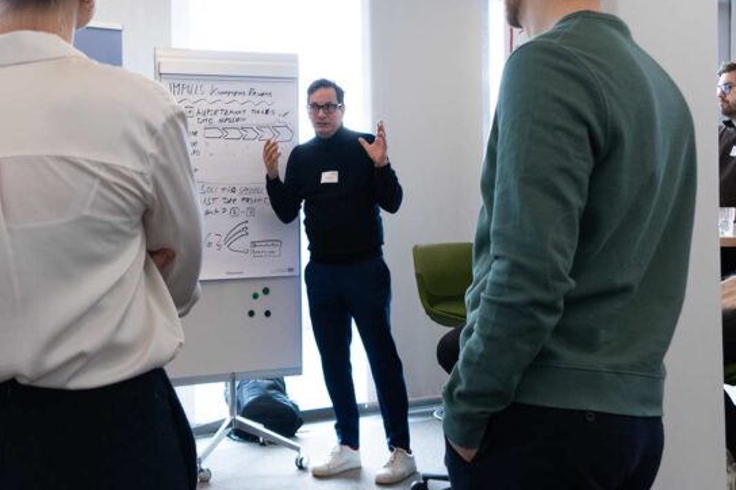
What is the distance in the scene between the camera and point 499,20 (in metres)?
5.48

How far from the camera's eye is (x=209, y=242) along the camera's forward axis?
3859mm

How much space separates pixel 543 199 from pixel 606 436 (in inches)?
12.9

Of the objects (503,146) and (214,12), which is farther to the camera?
(214,12)

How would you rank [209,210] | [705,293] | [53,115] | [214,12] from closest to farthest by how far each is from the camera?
1. [53,115]
2. [705,293]
3. [209,210]
4. [214,12]

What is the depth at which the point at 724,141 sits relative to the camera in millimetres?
4235

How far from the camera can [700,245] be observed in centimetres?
191

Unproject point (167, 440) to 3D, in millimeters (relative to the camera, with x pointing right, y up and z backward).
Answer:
(-252, -244, -1131)

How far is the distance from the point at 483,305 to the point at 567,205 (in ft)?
0.56

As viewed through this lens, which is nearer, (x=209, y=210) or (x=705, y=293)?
(x=705, y=293)

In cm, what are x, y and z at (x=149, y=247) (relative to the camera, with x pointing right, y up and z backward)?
(-28, 0, -116)

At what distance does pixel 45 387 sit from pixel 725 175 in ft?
12.0

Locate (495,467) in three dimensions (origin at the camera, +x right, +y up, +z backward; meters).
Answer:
(0.17, -0.30, -1.25)

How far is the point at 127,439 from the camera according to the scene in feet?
3.56

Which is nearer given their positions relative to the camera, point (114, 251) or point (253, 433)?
point (114, 251)

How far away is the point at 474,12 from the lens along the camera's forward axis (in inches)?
207

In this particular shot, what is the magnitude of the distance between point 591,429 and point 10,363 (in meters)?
0.74

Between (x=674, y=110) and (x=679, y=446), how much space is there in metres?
0.85

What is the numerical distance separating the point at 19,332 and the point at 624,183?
2.57 ft

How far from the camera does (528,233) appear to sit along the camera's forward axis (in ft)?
3.86

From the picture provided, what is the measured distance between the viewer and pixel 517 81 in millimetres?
1210

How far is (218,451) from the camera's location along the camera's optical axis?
424 cm

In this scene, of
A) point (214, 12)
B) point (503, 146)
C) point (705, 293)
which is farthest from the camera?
point (214, 12)
